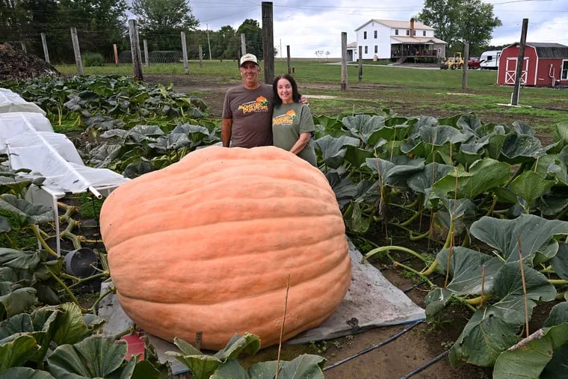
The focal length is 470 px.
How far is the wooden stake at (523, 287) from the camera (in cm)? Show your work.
Endpoints: (519, 236), (528, 336)
True size ≈ 37.2 cm
Apparent size = √((528 − 519)² + (336 − 236)²) = 100 px
Depth = focal length × true size ÷ apparent size = 470 × 37.2 ÷ 100 = 174.8 cm
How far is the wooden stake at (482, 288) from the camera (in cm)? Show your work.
Endpoints: (484, 265), (480, 308)
True size ≈ 18.4 cm
Apparent size = √((484 − 480)² + (308 − 265)²) = 43 px
Depth = focal length × true size ÷ apparent size = 470 × 18.4 ÷ 43 = 201.1 cm
